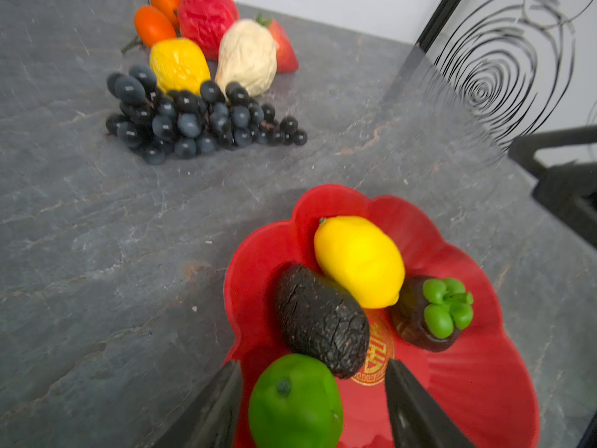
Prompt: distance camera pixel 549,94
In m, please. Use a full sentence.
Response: Measured from the camera, pixel 549,94 is 0.478 m away.

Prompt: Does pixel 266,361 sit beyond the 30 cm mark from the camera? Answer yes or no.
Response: no

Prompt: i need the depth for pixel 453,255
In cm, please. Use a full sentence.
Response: From the lens, pixel 453,255 is about 24.1 cm away.

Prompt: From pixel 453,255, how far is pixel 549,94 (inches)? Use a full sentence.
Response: Taking depth into account, pixel 453,255 and pixel 549,94 are 20.1 in apart.

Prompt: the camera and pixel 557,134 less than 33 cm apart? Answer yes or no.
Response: yes

